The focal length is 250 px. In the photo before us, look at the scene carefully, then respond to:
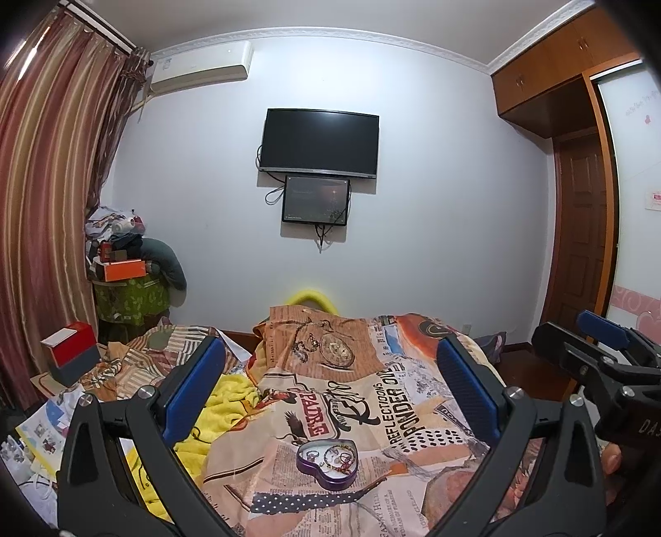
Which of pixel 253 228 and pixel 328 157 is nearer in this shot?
pixel 328 157

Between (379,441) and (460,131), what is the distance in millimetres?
1988

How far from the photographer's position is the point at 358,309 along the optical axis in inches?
67.71

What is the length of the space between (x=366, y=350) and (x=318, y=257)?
0.881 m

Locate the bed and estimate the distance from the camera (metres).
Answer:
(413, 413), 0.452 metres

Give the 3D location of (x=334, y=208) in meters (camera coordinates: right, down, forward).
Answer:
(0.019, -0.356, 1.525)

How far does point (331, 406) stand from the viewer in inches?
18.87

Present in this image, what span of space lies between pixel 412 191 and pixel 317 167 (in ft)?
2.151

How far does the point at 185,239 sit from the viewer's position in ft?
5.177

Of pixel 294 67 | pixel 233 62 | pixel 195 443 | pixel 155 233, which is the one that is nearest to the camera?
pixel 195 443

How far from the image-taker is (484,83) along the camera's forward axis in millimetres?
1466

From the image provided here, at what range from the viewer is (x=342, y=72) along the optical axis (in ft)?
4.723

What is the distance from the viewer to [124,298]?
1148mm

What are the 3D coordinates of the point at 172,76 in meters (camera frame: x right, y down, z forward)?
(-1.208, -1.453, 1.229)

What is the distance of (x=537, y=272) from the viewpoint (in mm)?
1758

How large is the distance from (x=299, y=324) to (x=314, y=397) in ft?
1.108

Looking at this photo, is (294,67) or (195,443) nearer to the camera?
(195,443)

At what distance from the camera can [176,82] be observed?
1.306 metres
